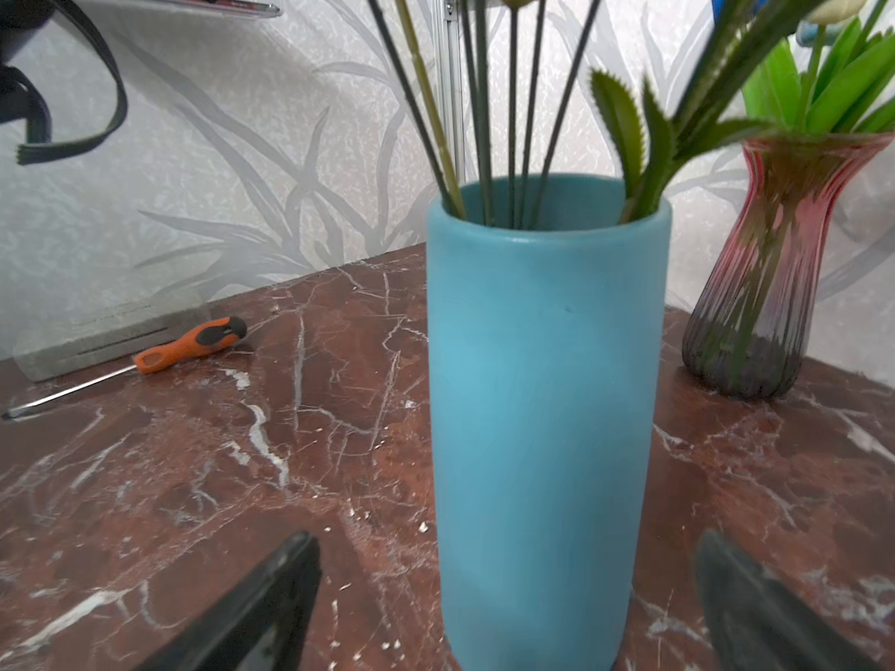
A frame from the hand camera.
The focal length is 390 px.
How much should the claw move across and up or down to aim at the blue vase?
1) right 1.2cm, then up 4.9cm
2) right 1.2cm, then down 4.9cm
1

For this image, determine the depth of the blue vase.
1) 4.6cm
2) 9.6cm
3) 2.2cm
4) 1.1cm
2

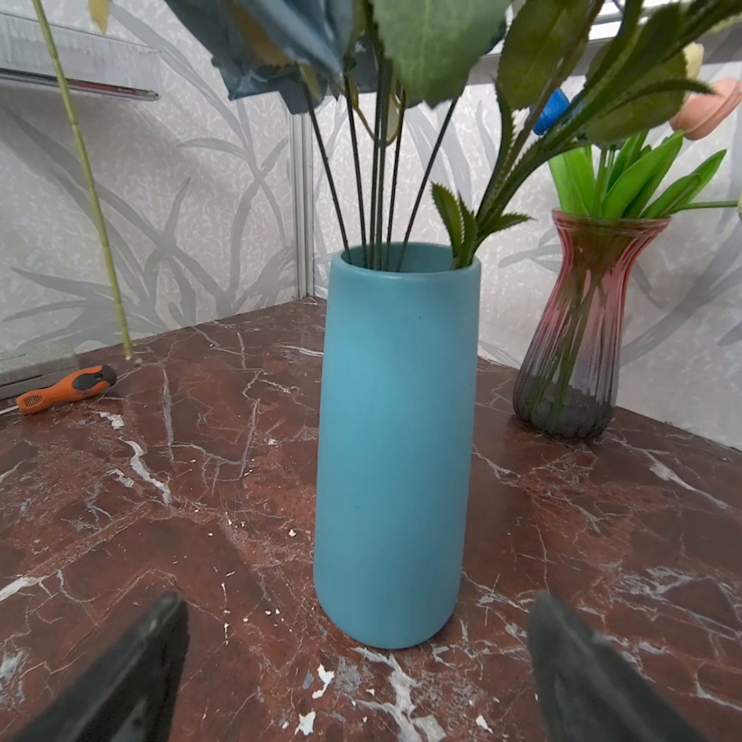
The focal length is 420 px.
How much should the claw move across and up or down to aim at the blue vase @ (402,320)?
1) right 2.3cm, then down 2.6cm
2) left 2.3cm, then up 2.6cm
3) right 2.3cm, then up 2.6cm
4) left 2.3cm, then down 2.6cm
3

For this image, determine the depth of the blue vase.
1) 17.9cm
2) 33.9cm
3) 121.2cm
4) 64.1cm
1

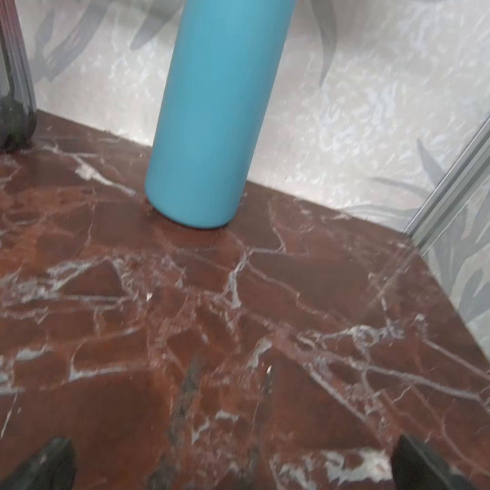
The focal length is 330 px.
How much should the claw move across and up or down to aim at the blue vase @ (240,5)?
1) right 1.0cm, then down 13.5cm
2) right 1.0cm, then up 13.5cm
2

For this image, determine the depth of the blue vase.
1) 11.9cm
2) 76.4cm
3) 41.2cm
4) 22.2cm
4

